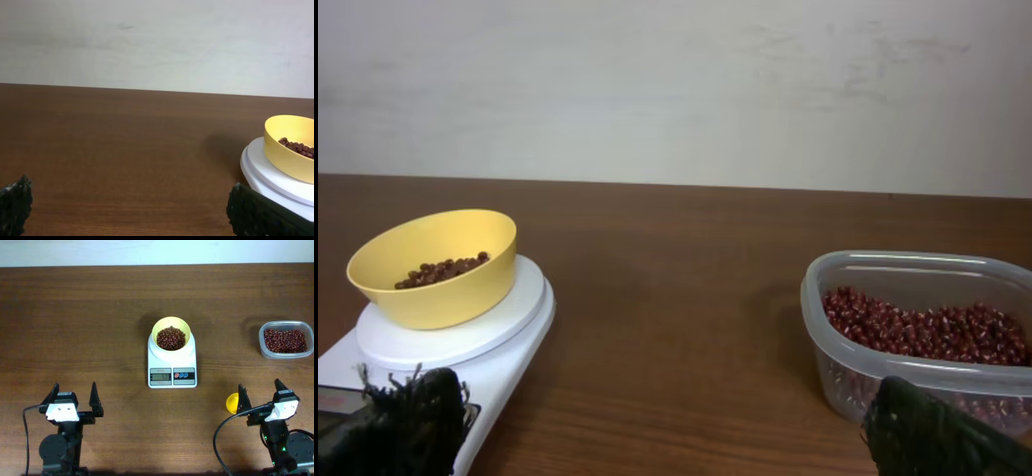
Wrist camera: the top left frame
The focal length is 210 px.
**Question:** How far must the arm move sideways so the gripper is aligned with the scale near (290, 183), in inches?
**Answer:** 8.3 inches to the right

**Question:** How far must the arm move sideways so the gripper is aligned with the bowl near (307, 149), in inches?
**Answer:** 10.8 inches to the right

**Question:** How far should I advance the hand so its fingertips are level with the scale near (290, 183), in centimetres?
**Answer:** About 14.5 centimetres

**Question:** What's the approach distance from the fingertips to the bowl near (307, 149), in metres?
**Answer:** About 0.205 metres

